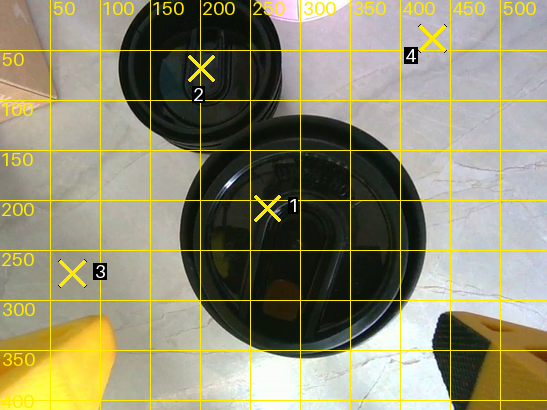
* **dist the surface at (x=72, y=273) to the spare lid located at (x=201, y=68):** 7.1 inches
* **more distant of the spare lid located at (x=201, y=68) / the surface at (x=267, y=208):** The spare lid located at (x=201, y=68)
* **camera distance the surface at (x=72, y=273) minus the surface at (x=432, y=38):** 1.6 inches
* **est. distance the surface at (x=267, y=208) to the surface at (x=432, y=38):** 7.1 inches
